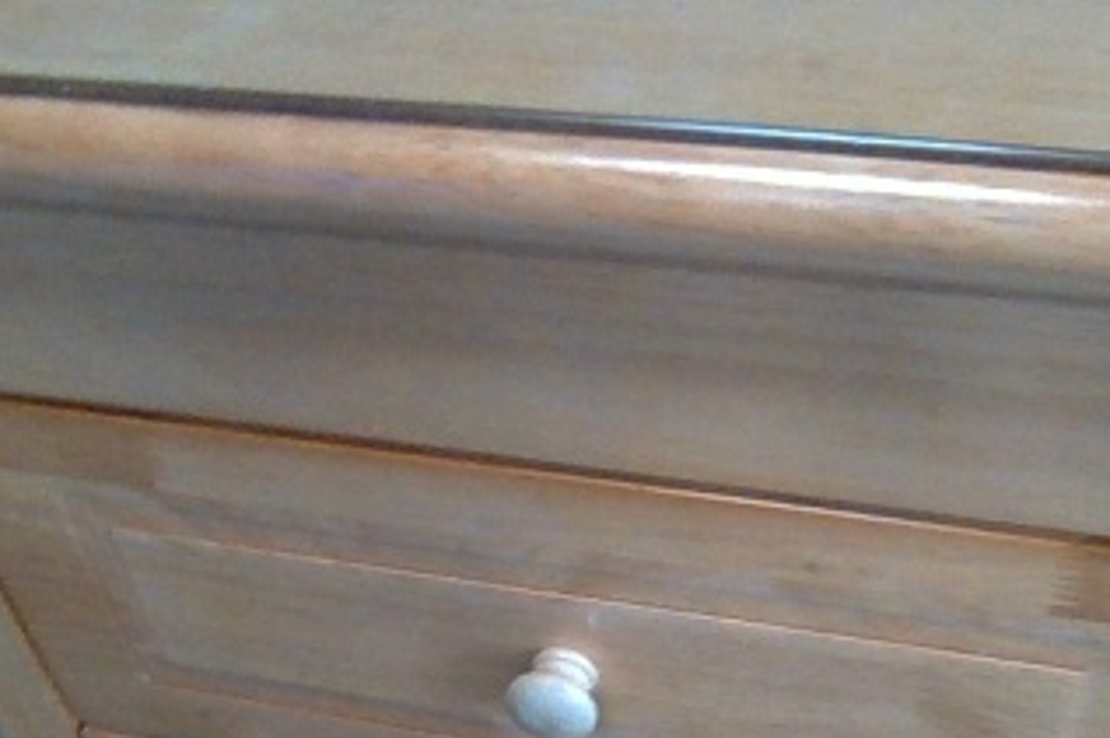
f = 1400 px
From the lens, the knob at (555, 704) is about 368 mm away.
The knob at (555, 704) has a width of 23 mm.
